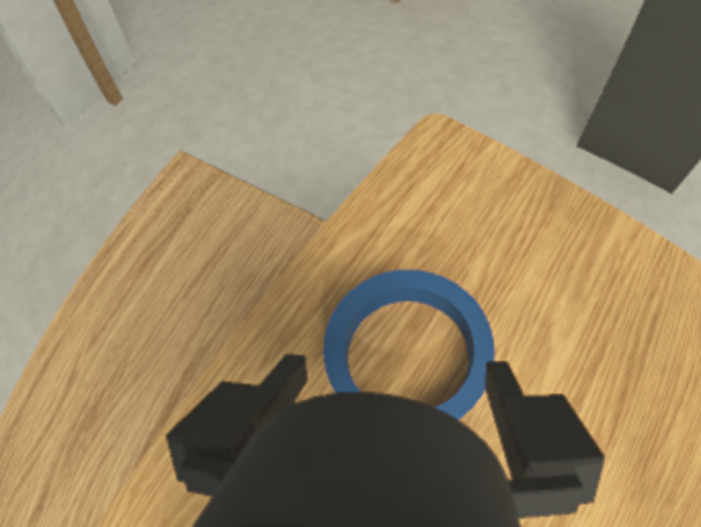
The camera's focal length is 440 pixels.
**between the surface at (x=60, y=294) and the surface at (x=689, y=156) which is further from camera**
surface at (x=60, y=294)

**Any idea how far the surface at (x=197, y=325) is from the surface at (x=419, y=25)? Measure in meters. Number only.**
1.805

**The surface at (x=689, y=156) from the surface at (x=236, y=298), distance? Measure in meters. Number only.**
1.411

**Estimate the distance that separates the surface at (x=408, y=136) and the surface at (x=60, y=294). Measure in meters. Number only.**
1.389

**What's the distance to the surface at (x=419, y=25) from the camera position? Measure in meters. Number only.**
1.690

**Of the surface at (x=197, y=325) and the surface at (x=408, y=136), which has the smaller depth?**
surface at (x=197, y=325)

